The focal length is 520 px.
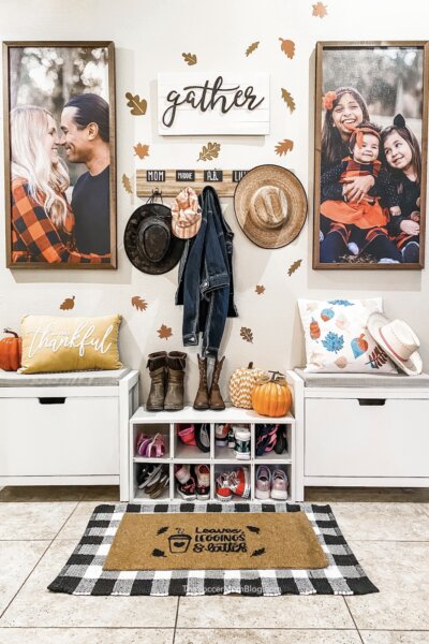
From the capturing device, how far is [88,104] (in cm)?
286

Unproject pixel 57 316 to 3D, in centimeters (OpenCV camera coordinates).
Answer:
(-88, -3, 295)

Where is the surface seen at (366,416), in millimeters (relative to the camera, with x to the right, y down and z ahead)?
(741, 463, 2555)

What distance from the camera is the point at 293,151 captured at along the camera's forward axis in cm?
290

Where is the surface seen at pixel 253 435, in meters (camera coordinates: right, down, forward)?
(0.19, 0.55, 2.55)

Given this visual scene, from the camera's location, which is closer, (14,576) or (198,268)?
(14,576)

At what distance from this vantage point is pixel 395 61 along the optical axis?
2850 mm

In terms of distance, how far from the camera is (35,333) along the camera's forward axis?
2.72 m

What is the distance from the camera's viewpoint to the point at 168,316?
2.95 metres

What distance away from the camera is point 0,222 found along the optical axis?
9.63ft

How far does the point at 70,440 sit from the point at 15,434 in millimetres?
266

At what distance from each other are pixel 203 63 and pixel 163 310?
1370 millimetres

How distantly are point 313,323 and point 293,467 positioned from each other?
0.76 metres

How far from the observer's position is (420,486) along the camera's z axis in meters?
2.55

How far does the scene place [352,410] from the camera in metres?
2.55

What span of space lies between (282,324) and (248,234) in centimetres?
54

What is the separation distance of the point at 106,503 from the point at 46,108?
6.92 ft

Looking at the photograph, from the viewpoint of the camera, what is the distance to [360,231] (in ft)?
9.48

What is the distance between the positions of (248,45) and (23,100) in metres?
1.27

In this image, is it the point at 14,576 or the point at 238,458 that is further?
the point at 238,458
